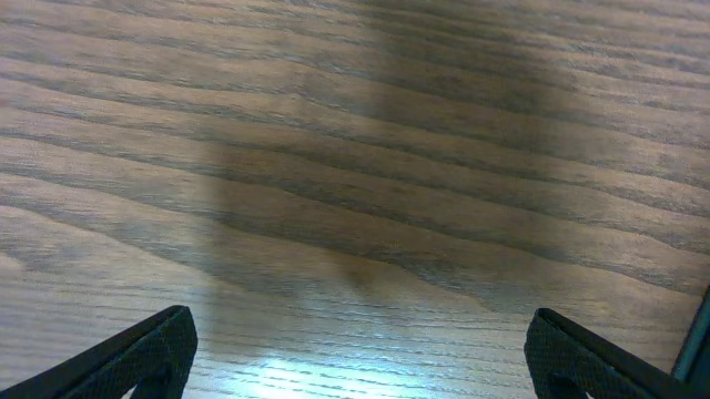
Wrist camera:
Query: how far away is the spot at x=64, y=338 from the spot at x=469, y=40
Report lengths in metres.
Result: 0.174m
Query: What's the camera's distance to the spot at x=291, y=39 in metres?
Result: 0.125m
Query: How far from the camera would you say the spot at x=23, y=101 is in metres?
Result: 0.123m
